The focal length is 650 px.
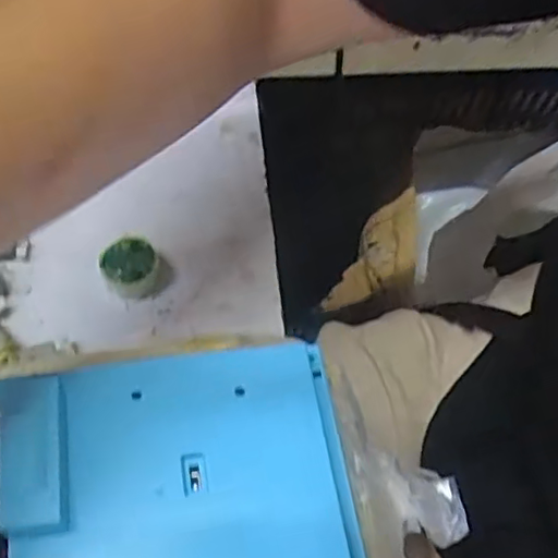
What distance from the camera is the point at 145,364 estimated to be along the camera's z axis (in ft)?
0.931

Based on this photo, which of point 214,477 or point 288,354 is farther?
point 288,354

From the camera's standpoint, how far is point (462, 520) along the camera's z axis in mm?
282

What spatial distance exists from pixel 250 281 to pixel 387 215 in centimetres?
39.9

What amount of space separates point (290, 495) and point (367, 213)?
0.563 metres

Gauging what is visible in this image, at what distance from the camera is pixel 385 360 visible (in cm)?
41.8

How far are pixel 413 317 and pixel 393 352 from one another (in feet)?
0.141

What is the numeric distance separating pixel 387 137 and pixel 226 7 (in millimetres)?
488

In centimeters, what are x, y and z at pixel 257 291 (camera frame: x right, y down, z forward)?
(-1.4, 0.9, 38.6)

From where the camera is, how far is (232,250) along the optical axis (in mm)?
401

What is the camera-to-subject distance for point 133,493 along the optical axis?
0.246 m

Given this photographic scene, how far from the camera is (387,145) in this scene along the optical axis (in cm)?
73.6

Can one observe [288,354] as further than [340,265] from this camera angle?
No

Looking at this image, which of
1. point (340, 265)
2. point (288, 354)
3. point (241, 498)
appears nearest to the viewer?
point (241, 498)

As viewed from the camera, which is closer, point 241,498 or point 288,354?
point 241,498

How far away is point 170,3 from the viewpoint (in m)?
0.245

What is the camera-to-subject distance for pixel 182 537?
0.239 metres

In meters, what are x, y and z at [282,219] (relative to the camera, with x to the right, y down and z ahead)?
(0.000, -0.061, 0.755)

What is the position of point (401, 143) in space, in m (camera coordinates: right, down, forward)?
(0.125, -0.137, 0.743)

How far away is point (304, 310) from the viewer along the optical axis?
2.743 ft

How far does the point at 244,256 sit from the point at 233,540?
0.195 m

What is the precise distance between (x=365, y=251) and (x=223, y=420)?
0.560 meters

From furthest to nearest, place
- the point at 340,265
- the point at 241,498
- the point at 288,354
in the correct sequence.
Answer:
the point at 340,265 → the point at 288,354 → the point at 241,498
